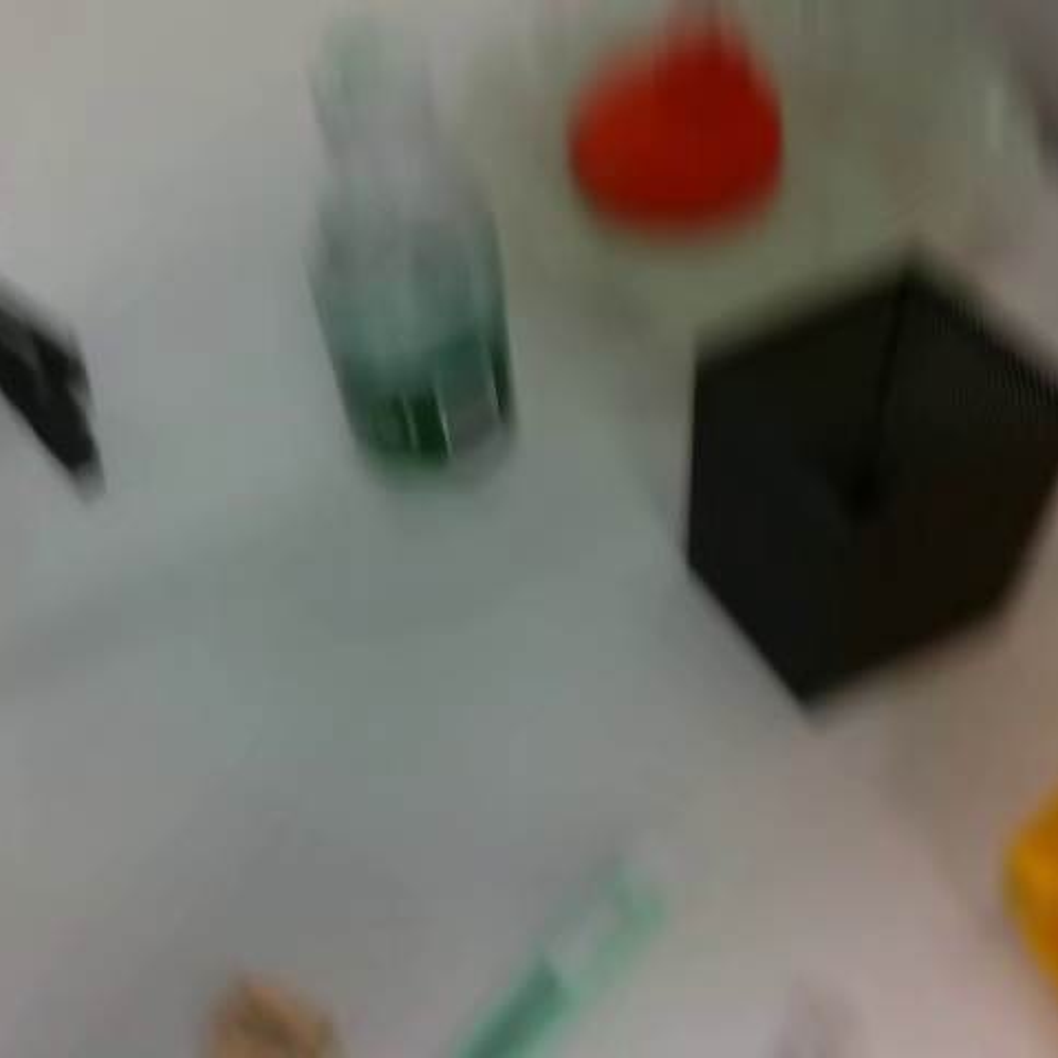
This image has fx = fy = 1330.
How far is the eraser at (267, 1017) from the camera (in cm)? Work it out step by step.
Physical size ≈ 3.4 cm
Endpoints: (212, 1017), (327, 1017)
Size in the image = 327 − 212 = 115 px
Depth = focal length × physical size / size in the image = 1330 × 3.4 / 115 = 39.3 cm
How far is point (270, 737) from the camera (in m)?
0.448
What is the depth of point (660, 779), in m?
0.415
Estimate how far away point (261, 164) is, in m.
0.692
